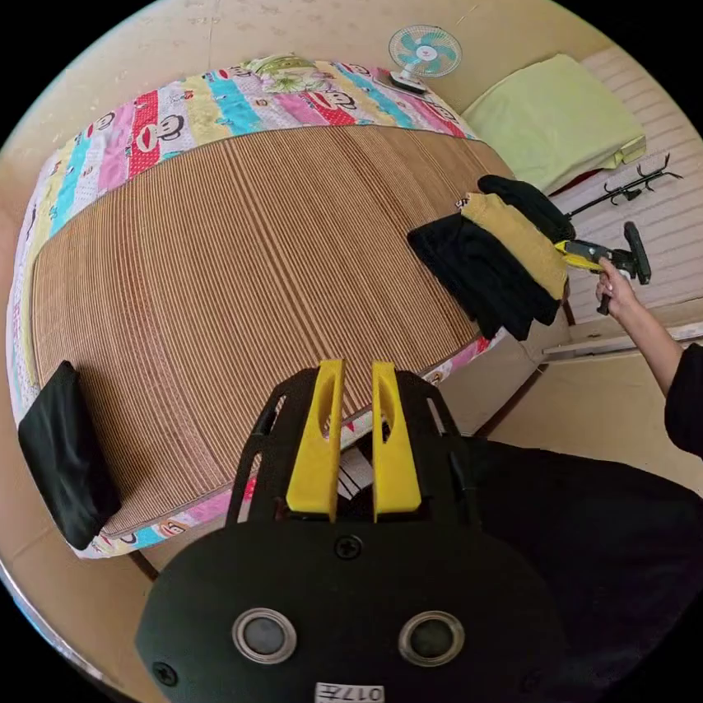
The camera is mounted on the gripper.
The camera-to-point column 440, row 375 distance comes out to 0.51 meters.
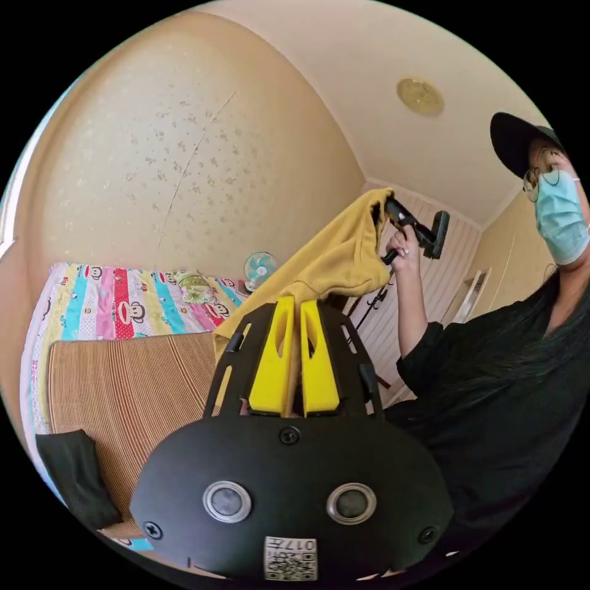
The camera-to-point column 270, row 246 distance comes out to 1.93 meters.
